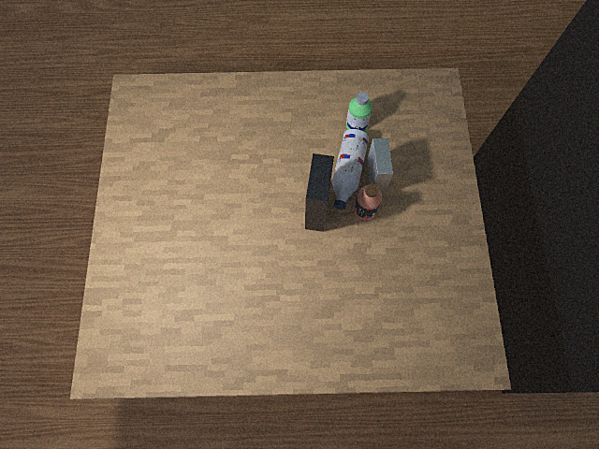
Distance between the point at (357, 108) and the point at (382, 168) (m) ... 0.189
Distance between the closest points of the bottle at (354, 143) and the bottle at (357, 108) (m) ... 0.027
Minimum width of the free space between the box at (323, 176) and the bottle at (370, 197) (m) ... 0.070
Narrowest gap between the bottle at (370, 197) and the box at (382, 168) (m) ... 0.016
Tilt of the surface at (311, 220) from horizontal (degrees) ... 90
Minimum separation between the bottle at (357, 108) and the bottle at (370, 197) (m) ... 0.195
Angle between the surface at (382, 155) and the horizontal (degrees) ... 0
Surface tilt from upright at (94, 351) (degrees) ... 90
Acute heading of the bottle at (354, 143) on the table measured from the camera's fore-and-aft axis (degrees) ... 14
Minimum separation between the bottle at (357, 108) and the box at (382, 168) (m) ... 0.087
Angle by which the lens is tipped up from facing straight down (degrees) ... 20
